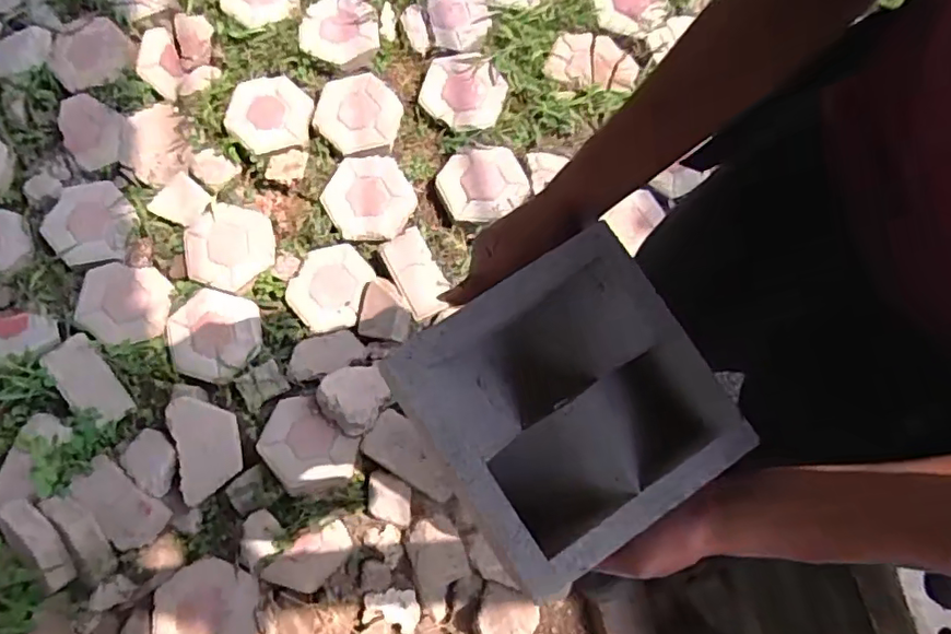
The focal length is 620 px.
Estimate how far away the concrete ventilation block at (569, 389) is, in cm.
47.0
